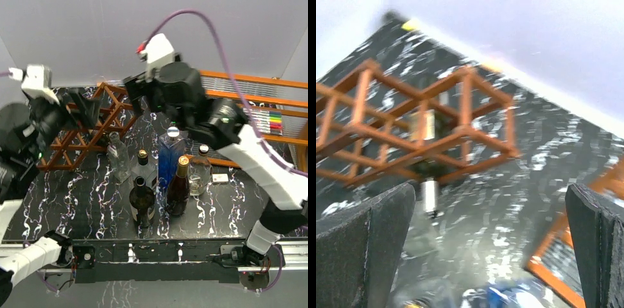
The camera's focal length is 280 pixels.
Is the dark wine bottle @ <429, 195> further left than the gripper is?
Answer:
yes
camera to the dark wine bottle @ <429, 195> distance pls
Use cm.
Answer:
roughly 52.4 centimeters
